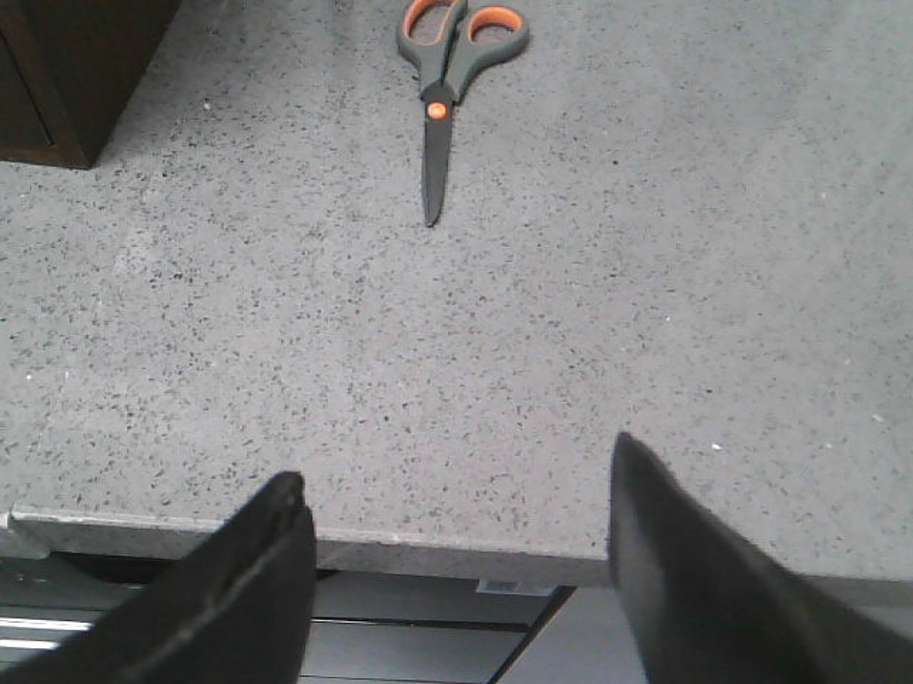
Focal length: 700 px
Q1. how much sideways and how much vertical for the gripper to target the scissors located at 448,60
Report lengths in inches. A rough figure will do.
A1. 0in left; 3in up

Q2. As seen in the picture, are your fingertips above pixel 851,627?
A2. yes

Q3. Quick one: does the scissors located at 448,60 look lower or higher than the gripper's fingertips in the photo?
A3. higher

